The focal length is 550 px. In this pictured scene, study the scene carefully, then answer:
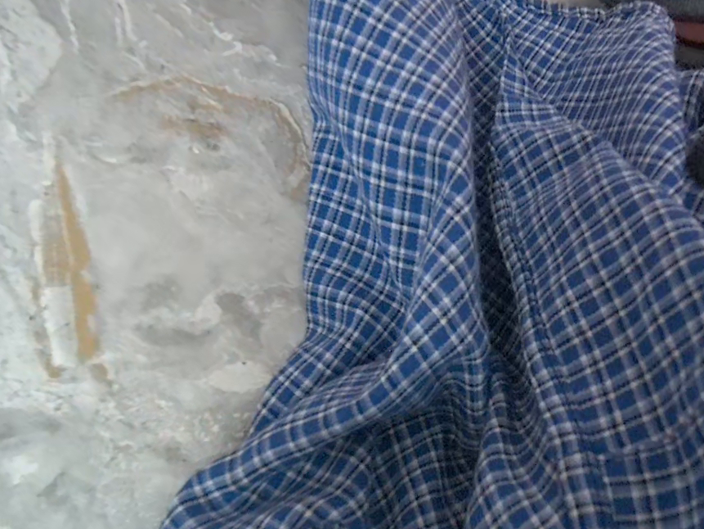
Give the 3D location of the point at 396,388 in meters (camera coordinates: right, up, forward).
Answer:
(0.010, -0.025, 0.119)

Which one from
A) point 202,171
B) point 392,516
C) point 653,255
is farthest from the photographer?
point 202,171

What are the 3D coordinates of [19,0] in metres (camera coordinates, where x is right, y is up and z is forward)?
(-0.078, 0.059, 0.170)

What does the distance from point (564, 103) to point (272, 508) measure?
0.128 metres

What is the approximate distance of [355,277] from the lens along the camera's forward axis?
0.154 meters

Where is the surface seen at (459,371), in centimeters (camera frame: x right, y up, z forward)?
(2.5, -2.3, 12.2)

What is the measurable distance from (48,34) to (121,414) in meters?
0.092

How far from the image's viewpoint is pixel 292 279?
0.171 metres

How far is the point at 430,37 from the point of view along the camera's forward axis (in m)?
0.148

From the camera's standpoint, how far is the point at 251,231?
171mm

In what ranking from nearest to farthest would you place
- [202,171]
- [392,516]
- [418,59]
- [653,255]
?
[653,255]
[392,516]
[418,59]
[202,171]

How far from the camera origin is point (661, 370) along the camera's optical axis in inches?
3.50

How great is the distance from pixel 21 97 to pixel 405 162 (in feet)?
0.316

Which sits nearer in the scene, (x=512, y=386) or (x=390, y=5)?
(x=512, y=386)

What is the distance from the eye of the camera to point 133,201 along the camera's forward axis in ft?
0.544

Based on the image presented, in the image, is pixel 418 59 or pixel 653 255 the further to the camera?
pixel 418 59

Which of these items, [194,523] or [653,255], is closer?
[653,255]

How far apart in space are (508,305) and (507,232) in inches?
0.66

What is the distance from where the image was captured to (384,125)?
0.141 meters

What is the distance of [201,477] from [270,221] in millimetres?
71

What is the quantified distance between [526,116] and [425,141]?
0.031 metres

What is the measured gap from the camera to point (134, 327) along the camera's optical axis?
16.0 centimetres

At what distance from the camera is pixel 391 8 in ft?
0.500
